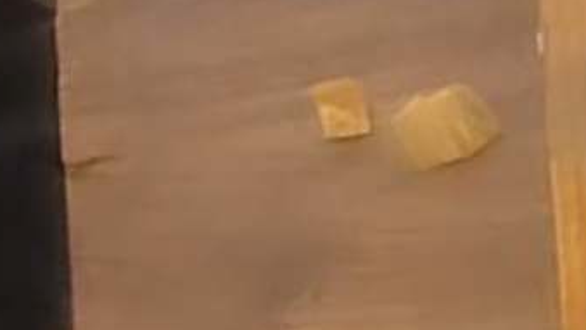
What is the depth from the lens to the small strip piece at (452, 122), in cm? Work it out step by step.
Opposite edges: (397, 141), (492, 110)
Actual size across the line of sight ≈ 2.9 cm
Apparent size = √((492 − 397)² + (141 − 110)²) = 100 px
Focal length ≈ 1300 px
Depth = focal length × actual size ÷ apparent size = 1300 × 2.9 ÷ 100 = 37.7 cm
